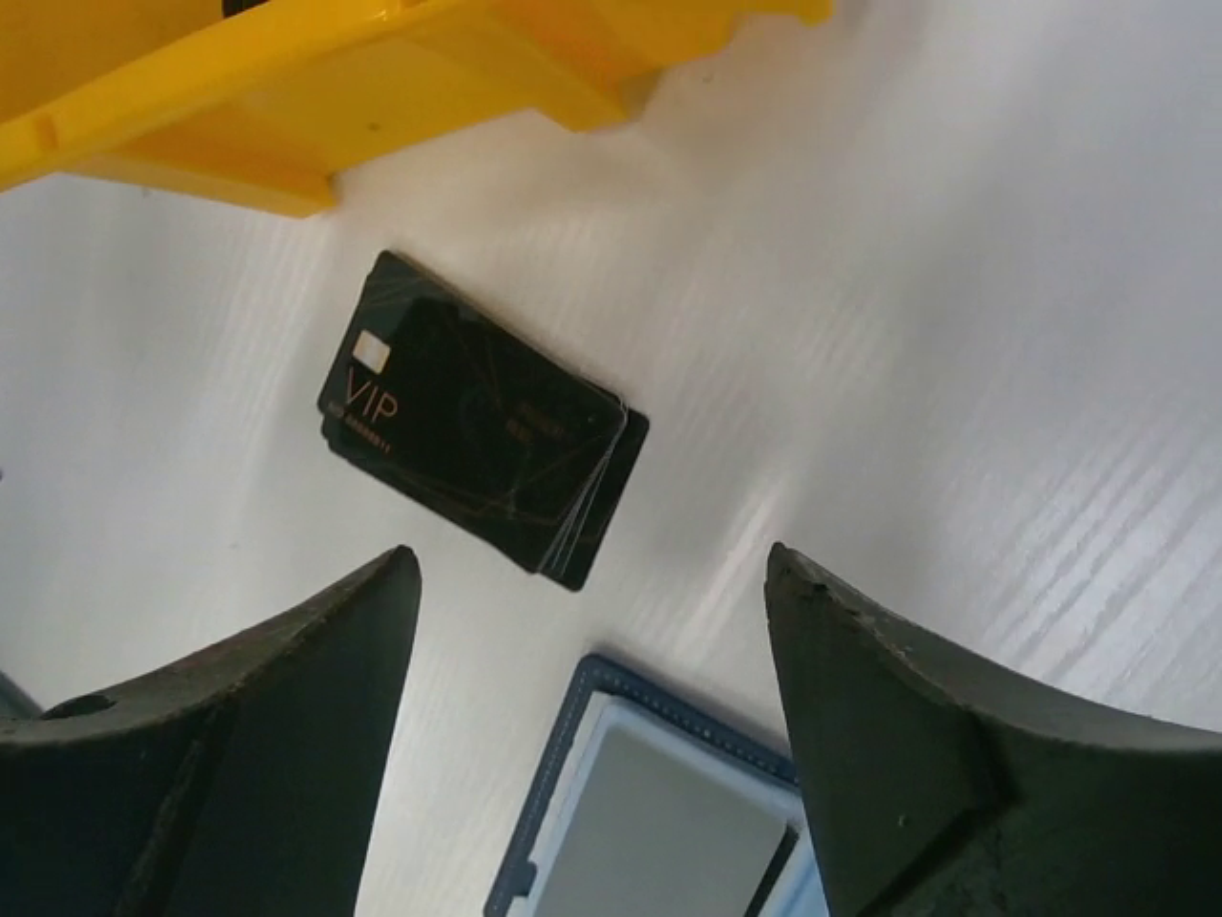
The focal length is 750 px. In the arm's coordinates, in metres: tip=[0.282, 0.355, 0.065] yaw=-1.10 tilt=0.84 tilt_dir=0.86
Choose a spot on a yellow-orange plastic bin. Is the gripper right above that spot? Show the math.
Yellow-orange plastic bin: pixel (184, 81)
Going straight down, the gripper lands at: (665, 525)
Error right in the picture: about -0.064 m
Error up in the picture: about 0.088 m
Picture right, in the arm's axes = (cos(yaw), sin(yaw)) = (cos(-1.10), sin(-1.10)) = (0.454, -0.891)
Picture up, in the arm's axes = (-sin(yaw), cos(yaw)) = (0.891, 0.454)
Move = error right * picture right + error up * picture up = -0.064 * (0.454, -0.891) + 0.088 * (0.891, 0.454) = (0.049, 0.097) m
Target = tip + move = (0.282, 0.355) + (0.049, 0.097) = (0.331, 0.452) m
Distance to move = sqrt(0.049^2 + 0.097^2) = 0.109 m
Lined up (within 0.02 m)? 0.109 >= 0.02, so no
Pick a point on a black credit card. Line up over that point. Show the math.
Black credit card: pixel (447, 409)
Going straight down, the gripper lands at: (665, 525)
Error right in the picture: about -0.063 m
Error up in the picture: about 0.029 m
Picture right, in the arm's axes = (cos(yaw), sin(yaw)) = (cos(-1.10), sin(-1.10)) = (0.454, -0.891)
Picture up, in the arm's axes = (-sin(yaw), cos(yaw)) = (0.891, 0.454)
Move = error right * picture right + error up * picture up = -0.063 * (0.454, -0.891) + 0.029 * (0.891, 0.454) = (-0.003, 0.069) m
Target = tip + move = (0.282, 0.355) + (-0.003, 0.069) = (0.279, 0.424) m
Distance to move = sqrt((-0.003)^2 + 0.069^2) = 0.069 m
Lined up to begin with (within 0.02 m)? 0.069 >= 0.02, so no
